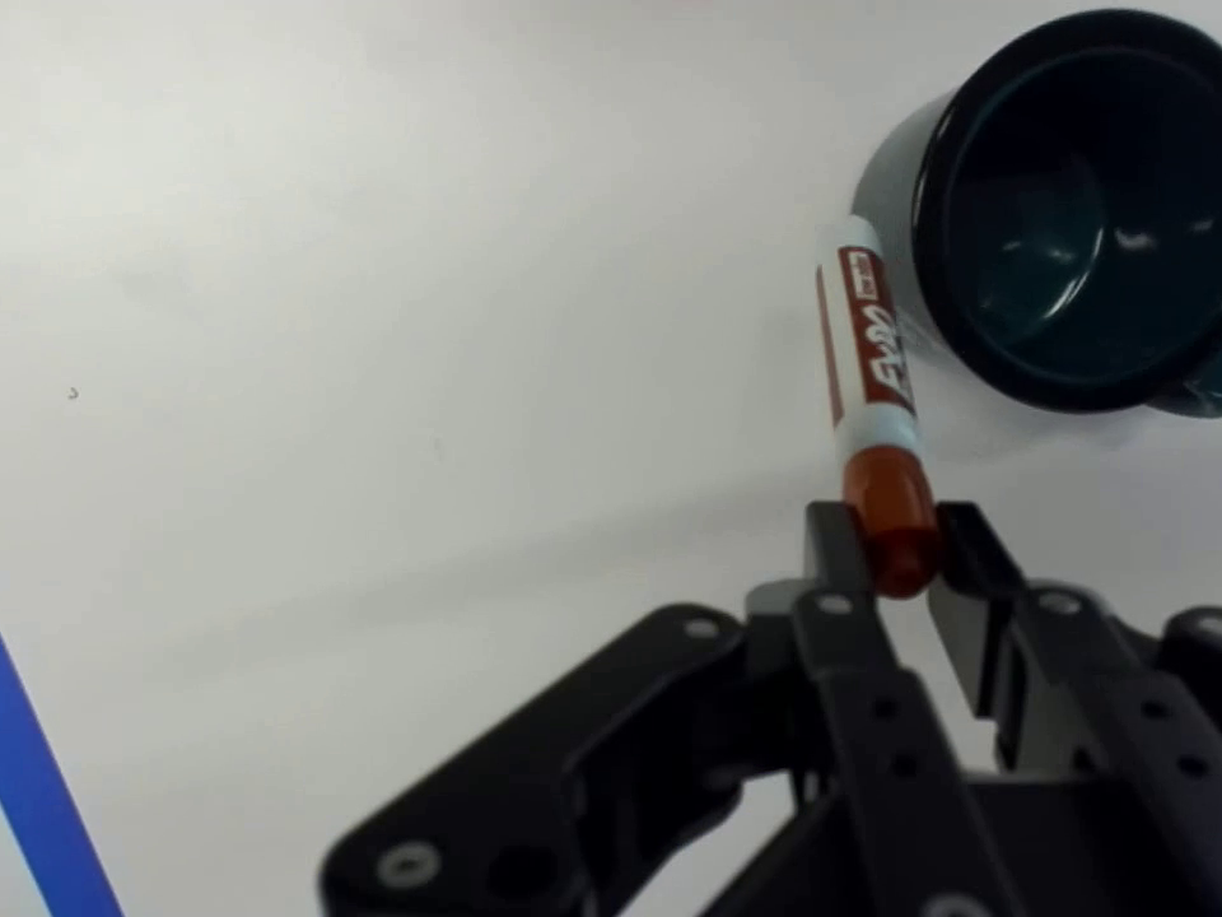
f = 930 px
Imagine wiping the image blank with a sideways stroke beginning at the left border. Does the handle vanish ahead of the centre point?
No
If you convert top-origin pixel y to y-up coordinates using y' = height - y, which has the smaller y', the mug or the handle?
The handle
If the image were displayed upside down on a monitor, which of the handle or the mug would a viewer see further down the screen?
The mug
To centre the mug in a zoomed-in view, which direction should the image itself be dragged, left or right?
Left
